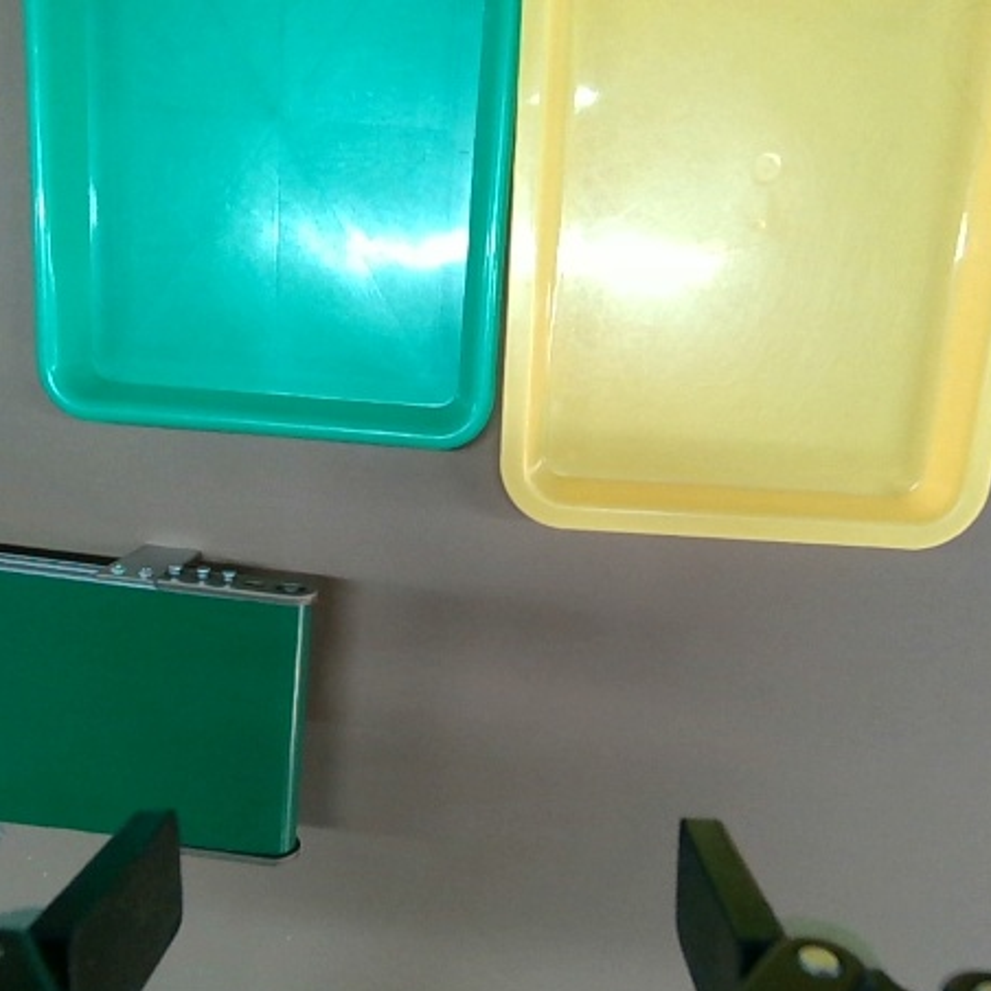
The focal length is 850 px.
(1) Would the green tray near (275, 176) appear on the right or left if this photo were shown unmirrored?
Solution: Left.
(2) Would turning the camera right swing it toward or away from the green tray near (275, 176)?
Solution: Away from.
(3) Should a centred tool travel away from or towards the left side of the frame to grab the yellow tray near (781, 196)?
Solution: Away from.
